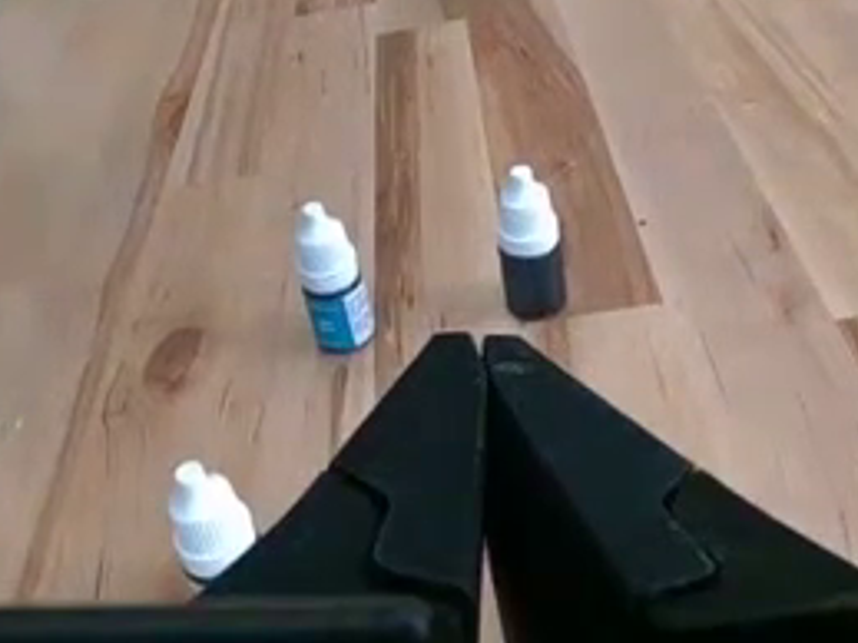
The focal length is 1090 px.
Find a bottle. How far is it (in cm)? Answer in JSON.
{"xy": [326, 260], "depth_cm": 31.9}
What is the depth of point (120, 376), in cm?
34.6
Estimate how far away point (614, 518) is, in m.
0.07
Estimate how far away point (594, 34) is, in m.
0.48
